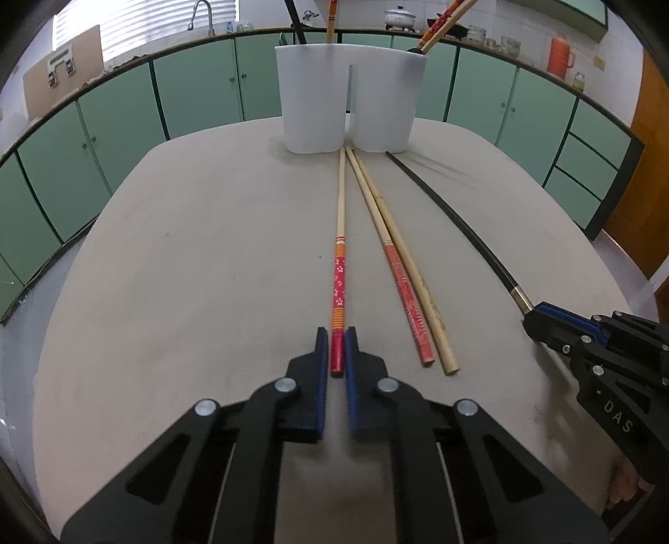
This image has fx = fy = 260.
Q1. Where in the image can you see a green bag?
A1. The camera can't see the green bag from here.

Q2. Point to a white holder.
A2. column 315, row 99

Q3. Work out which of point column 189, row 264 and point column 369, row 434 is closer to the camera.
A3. point column 369, row 434

